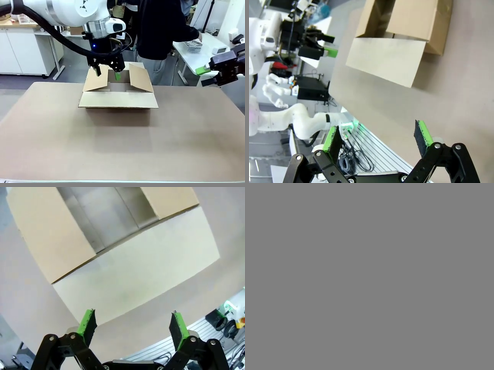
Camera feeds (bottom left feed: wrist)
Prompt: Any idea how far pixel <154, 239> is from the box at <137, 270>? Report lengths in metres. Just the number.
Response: 0.068

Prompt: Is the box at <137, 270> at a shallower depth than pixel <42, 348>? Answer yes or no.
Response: No.

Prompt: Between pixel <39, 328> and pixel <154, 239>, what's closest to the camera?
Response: pixel <154, 239>

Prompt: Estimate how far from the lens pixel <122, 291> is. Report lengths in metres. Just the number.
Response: 0.273

